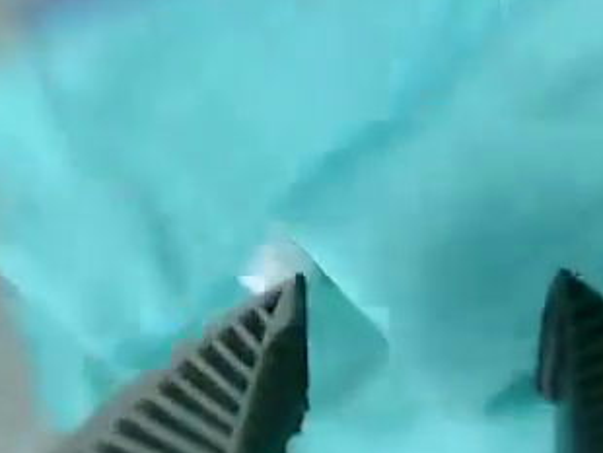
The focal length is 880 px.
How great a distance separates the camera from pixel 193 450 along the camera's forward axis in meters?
0.096

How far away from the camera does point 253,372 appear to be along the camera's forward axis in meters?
0.108

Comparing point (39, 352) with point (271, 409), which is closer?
point (271, 409)

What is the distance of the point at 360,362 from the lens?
0.649 ft

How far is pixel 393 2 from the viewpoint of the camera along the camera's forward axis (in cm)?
19.3

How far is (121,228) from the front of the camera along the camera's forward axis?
212 mm

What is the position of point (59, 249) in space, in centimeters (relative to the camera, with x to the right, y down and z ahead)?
(-5.7, 0.5, 21.6)

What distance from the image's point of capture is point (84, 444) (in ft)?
0.318

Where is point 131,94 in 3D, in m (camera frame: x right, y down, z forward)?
(-0.040, -0.031, 0.208)

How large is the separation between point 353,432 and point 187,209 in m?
0.064

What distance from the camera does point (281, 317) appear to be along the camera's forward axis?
4.67 inches

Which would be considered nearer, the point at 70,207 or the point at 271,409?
the point at 271,409

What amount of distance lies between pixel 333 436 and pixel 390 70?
8.4cm

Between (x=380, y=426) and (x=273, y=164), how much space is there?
0.064 metres

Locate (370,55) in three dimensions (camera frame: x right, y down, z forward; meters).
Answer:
(0.015, -0.038, 0.195)

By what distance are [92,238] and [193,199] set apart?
26 mm

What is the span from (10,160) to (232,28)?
62 mm

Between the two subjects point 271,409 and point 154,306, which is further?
point 154,306

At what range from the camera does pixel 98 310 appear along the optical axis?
0.709ft

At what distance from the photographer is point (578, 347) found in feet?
0.363
